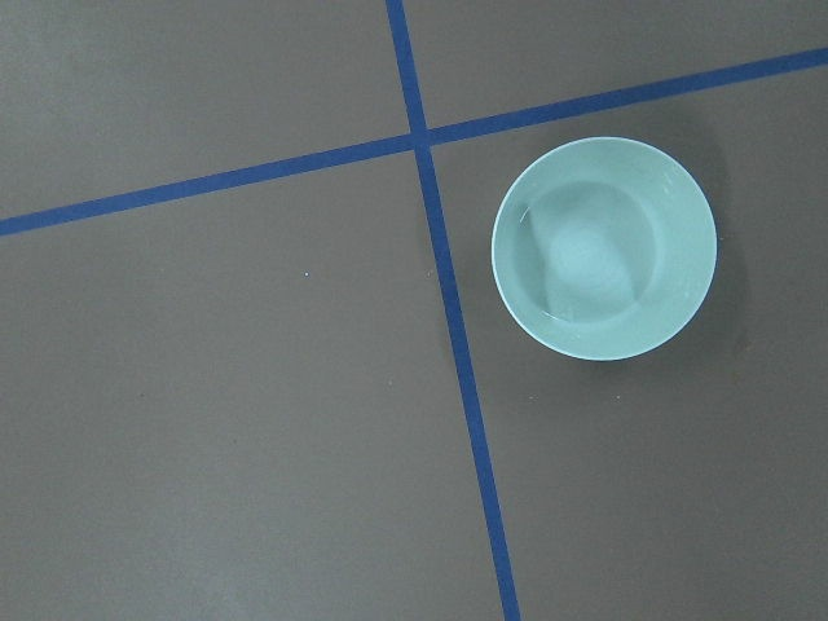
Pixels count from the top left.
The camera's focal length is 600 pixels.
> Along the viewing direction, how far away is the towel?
I don't see the towel anywhere in the frame.
